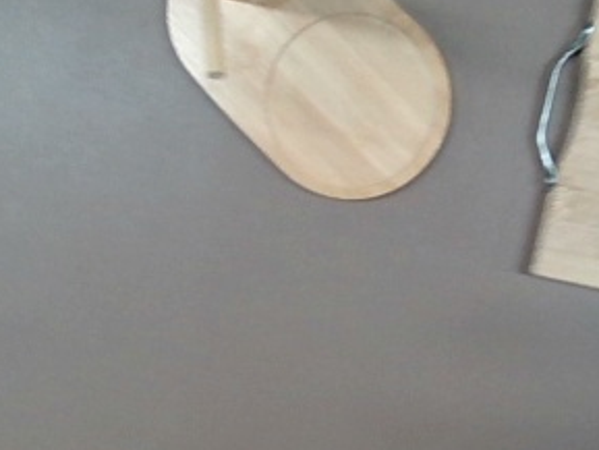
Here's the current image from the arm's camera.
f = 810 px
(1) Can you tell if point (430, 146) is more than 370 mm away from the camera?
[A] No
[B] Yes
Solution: B
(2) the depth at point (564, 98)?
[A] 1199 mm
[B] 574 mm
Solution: B
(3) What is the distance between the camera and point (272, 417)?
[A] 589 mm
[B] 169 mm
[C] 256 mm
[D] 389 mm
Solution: A
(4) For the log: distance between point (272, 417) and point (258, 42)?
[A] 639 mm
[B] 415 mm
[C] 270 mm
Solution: C
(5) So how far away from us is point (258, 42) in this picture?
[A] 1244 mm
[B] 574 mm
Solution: B
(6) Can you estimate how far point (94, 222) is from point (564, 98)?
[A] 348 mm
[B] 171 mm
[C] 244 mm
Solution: A
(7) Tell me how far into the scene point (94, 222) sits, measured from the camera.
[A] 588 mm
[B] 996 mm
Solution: A
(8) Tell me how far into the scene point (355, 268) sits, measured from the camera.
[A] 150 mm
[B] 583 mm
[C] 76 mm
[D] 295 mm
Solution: B
